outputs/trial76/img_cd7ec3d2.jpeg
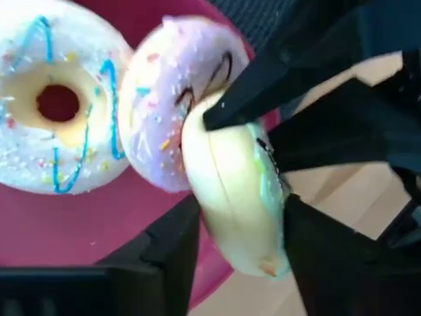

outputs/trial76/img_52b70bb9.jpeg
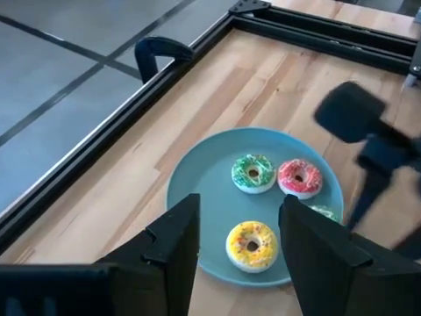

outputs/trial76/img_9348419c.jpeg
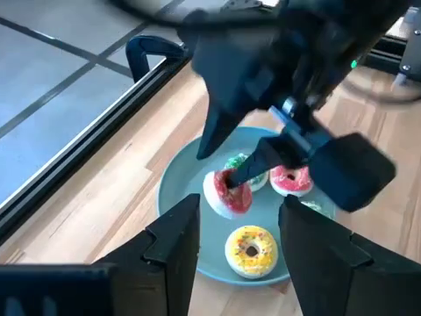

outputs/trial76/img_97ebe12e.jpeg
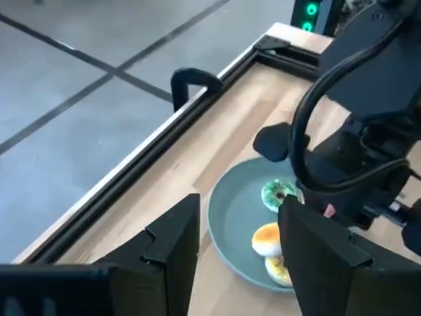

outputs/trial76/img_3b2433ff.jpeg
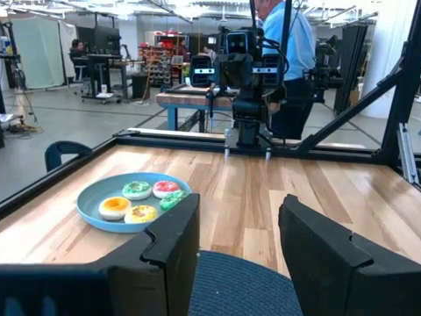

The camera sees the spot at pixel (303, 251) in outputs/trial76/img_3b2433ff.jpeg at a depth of 81 mm.
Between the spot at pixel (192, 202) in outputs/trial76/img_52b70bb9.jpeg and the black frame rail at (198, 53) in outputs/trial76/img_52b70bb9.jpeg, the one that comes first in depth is the spot at pixel (192, 202) in outputs/trial76/img_52b70bb9.jpeg.
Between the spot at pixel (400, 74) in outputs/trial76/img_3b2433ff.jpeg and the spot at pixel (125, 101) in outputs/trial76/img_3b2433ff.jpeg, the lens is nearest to the spot at pixel (400, 74) in outputs/trial76/img_3b2433ff.jpeg.
